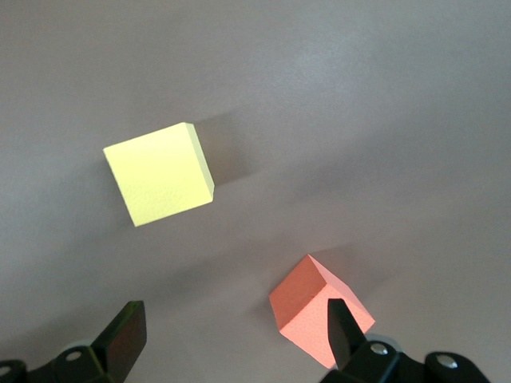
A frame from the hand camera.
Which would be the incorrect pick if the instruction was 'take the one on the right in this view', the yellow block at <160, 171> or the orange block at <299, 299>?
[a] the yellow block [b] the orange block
[a] the yellow block

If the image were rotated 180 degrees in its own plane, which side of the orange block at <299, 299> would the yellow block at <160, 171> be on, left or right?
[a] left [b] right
[b] right

